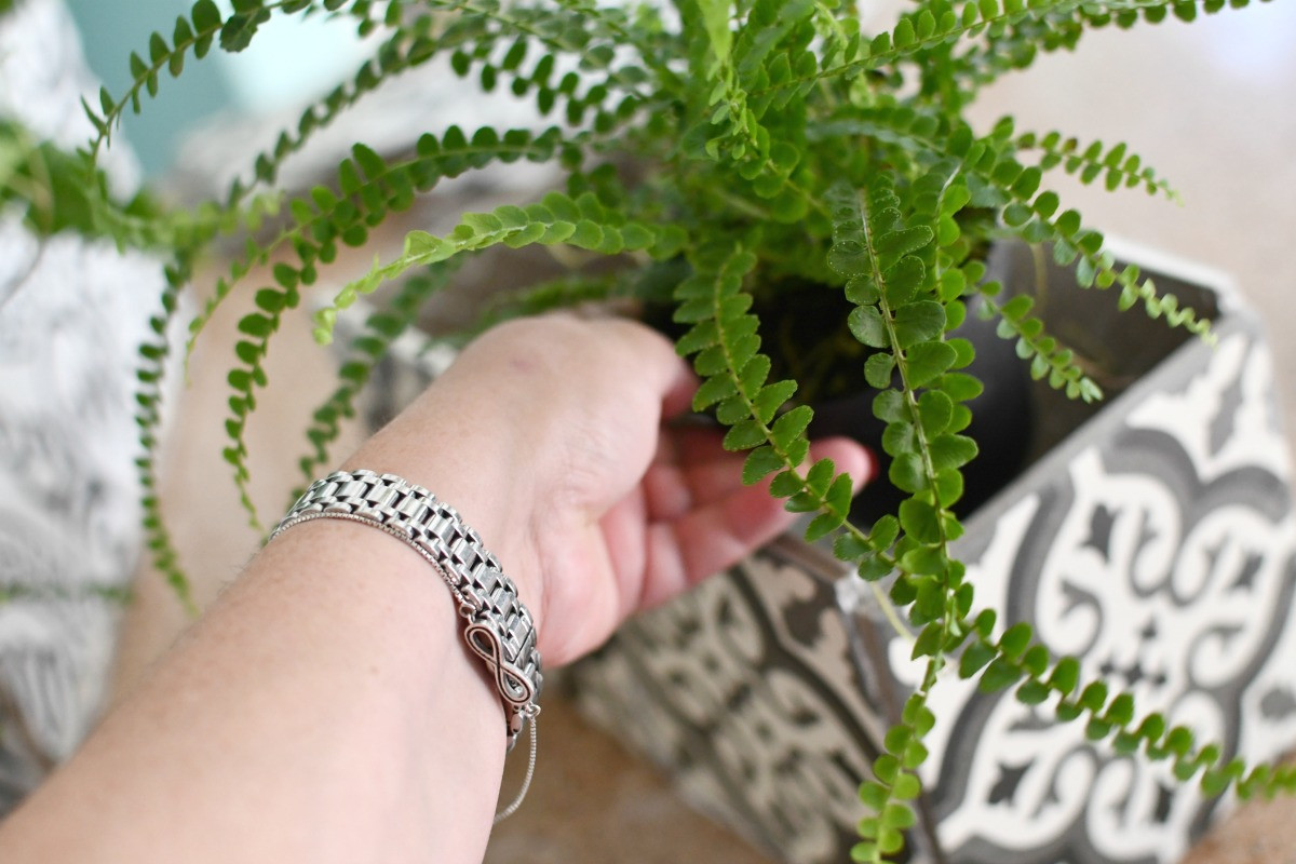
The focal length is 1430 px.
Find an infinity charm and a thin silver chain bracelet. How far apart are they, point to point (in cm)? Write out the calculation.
Infinity charm: at (499, 664), depth ≈ 26.7 cm
Thin silver chain bracelet: at (459, 574), depth ≈ 26.1 cm
Offset across the image ≈ 1.9 cm
Depth offset = 26.7 - 26.1 = 0.6 cm
Straight-line distance = sqrt(offset across the image^2 + depth offset^2) = sqrt(1.9^2 + 0.6^2) = 2.0 cm
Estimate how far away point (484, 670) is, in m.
0.27
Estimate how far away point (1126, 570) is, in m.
0.34
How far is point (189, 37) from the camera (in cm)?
27.4
